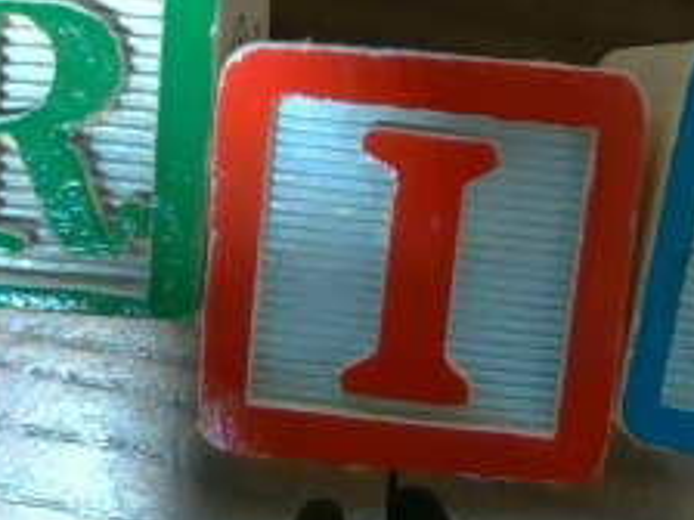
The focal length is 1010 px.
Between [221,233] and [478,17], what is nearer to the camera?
[221,233]

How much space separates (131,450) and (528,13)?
0.060 meters

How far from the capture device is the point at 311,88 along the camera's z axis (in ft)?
0.225

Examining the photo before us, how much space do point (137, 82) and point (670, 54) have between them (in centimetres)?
3.9

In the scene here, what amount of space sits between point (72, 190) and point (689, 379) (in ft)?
0.149

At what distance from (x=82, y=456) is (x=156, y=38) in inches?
2.13

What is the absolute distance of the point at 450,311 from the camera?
7.1 centimetres

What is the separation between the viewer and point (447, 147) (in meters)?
0.069

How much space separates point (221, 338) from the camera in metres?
0.072

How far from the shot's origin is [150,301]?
0.072 m

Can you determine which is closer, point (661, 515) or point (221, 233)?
point (221, 233)

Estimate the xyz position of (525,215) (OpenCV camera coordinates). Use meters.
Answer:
(0.012, -0.003, 0.069)

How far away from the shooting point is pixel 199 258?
7.1 cm

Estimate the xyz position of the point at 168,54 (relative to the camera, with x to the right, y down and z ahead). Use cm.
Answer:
(-1.2, -1.4, 6.9)

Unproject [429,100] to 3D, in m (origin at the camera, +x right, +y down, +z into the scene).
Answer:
(0.006, -0.011, 0.069)

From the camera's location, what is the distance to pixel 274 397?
7.3 cm

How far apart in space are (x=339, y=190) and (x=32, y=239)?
2.2cm

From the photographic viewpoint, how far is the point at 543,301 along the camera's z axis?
7.0cm

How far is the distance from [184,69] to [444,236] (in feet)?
0.070

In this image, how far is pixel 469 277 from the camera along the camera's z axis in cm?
7.0
